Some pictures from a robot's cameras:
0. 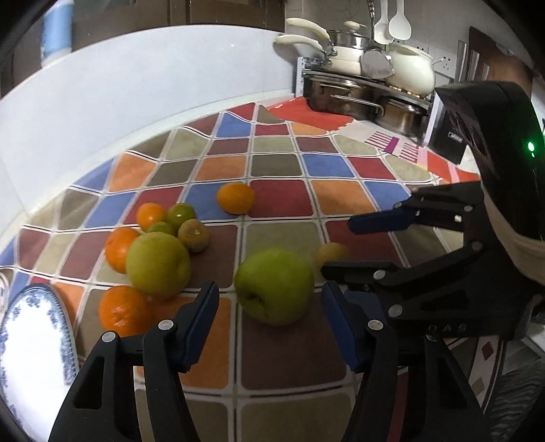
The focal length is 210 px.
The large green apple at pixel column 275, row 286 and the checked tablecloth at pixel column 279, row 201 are 13.5 cm apart.
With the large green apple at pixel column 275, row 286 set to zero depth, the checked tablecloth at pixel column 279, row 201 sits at 12.0 cm.
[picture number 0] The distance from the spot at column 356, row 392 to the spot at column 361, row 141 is 42.5 cm.
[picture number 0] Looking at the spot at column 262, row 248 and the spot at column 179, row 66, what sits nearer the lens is the spot at column 262, row 248.
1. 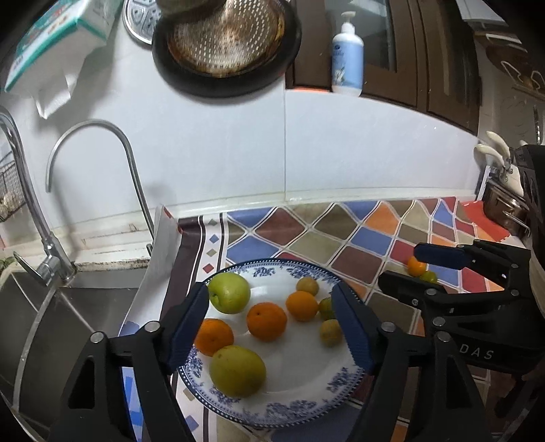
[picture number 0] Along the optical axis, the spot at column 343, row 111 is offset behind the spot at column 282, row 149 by 15.9 cm.
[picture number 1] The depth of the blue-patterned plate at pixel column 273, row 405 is 13.7 cm.
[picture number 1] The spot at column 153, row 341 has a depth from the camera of 6.4 cm.
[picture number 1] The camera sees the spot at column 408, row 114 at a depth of 32.0 cm.
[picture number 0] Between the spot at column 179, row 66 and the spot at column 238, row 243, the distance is 35.1 cm.
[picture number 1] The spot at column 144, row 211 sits 25.7 cm from the camera.
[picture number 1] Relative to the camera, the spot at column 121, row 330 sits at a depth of 18.6 cm.
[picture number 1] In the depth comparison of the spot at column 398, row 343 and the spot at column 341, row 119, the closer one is the spot at column 398, row 343.
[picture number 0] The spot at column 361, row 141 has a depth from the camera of 37.6 cm.
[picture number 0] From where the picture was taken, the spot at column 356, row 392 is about 9.6 cm away.
